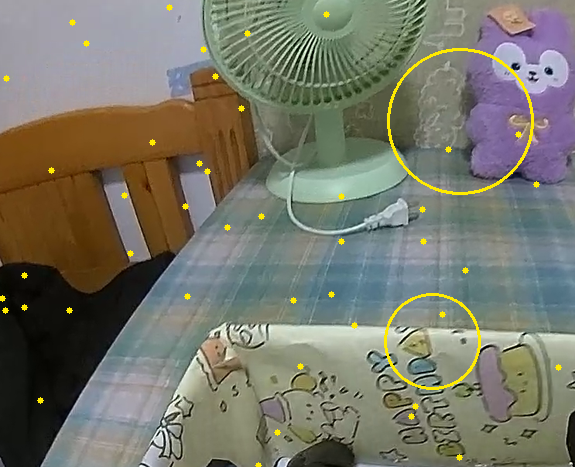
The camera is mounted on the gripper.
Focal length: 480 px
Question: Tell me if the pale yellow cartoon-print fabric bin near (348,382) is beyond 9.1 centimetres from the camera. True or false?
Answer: True.

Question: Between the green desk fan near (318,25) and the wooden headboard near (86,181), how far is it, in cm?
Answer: Looks like 55.1 centimetres.

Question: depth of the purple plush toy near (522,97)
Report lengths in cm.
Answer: Looks like 47.5 centimetres.

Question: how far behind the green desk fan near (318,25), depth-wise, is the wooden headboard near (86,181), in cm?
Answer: It's 39.6 centimetres farther away.

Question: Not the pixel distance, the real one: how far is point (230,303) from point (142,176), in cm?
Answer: Approximately 44.0 centimetres.

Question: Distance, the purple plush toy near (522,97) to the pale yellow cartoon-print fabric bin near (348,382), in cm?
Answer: Somewhere around 42.7 centimetres.

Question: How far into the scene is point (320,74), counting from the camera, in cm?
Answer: Maybe 42.7 centimetres.

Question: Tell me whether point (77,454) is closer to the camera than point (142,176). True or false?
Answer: True.

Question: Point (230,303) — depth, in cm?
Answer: The depth is 39.2 centimetres.

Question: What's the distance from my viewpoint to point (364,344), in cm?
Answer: 18.3 centimetres from the camera.

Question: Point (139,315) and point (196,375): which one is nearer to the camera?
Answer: Point (196,375), by the look of it.

